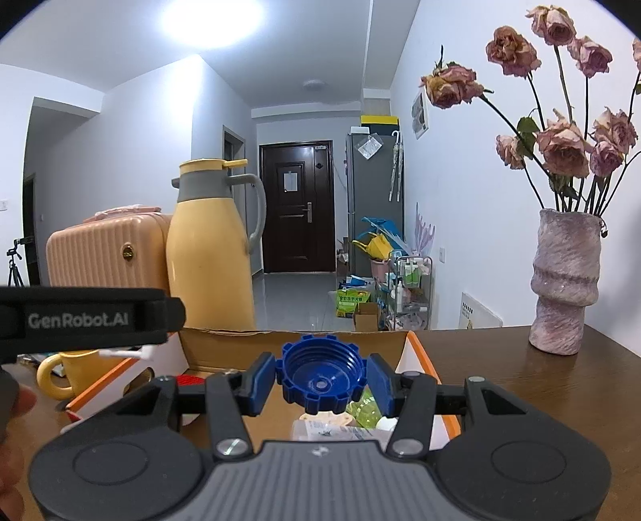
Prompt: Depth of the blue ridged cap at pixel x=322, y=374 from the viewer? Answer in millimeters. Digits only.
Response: 151

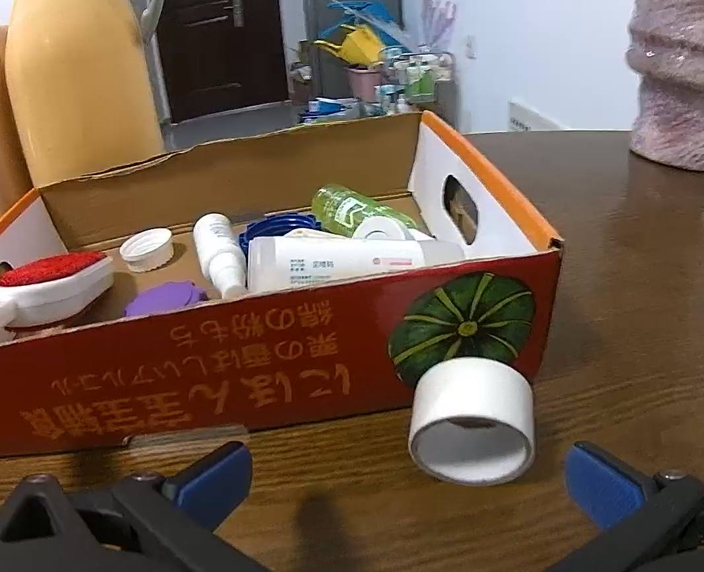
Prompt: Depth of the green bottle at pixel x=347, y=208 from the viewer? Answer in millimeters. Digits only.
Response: 314

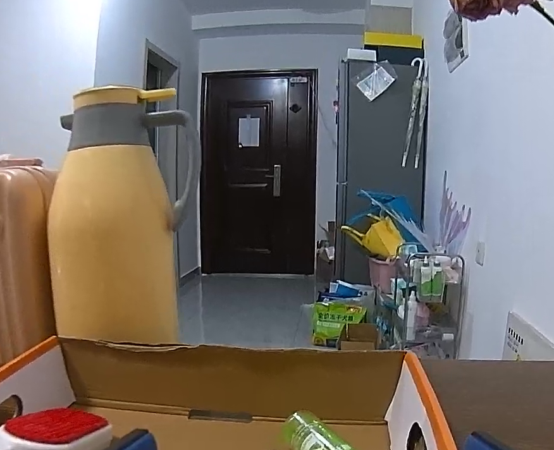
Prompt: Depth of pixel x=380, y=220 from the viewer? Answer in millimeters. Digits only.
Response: 2629

